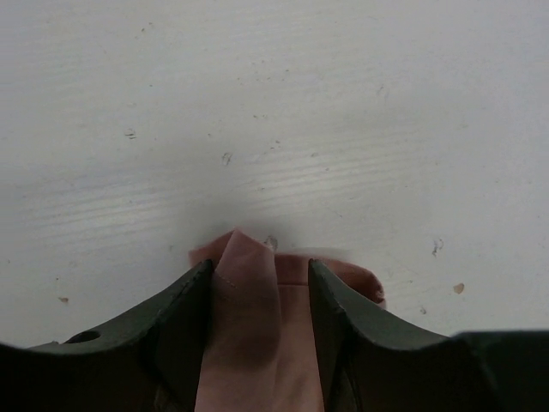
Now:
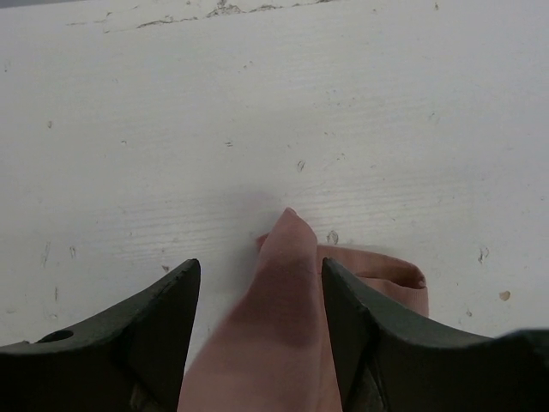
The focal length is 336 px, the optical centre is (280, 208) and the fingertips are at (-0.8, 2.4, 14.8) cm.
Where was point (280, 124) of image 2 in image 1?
[197, 106]
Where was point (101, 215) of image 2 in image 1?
out of view
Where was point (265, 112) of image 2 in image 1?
[176, 92]
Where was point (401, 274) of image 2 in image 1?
[356, 281]
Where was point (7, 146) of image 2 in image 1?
out of view
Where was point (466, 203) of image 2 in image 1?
[419, 192]
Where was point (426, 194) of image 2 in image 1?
[376, 184]
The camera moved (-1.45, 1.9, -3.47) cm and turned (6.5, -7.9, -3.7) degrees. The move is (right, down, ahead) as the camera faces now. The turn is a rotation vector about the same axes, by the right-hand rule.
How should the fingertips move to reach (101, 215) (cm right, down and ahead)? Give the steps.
Same point in image 1: out of view, so can't triangulate
Estimated depth ~ 19.4 cm
Right of the camera = (x - centre x) * depth / focal length = (101 - 280) * 19.4 / 336 = -10.3 cm
Down from the camera = (y - centre y) * depth / focal length = (215 - 208) * 19.4 / 336 = 0.4 cm
Offset = (right, down, depth) - fingertips = (-10.3, 0.4, 19.4) - (-0.8, 2.4, 14.8) = (-9.5, -2.0, 4.6) cm
Would the fingertips close on that exact spot? no
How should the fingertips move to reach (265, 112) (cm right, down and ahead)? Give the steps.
Same point in image 1: (176, 92)
Lens distortion: small
Without the rotation = (176, 92) rotated by (-6.5, 7.9, 3.7) degrees = (233, 131)
Disparity in x = 233 - 265 = -32 px
Pixels from centre = 233 - 280 = -47 px
Depth = (focal length * move right - pixels from centre * move ahead) / disparity = (336 * (-1.45) - (-47) * (-3.47)) / (-32) = (-487.2 - 163.09) / (-32) = -650.29 / (-32) = 20.3 cm
Right of the camera = (x - centre x) * depth / focal length = (265 - 280) * 20.3 / 336 = -0.9 cm
Down from the camera = (y - centre y) * depth / focal length = (112 - 208) * 20.3 / 336 = -5.8 cm
Offset = (right, down, depth) - fingertips = (-0.9, -5.8, 20.3) - (-0.8, 2.4, 14.8) = (-0.1, -8.2, 5.5) cm
Would the fingertips close on that exact spot? no
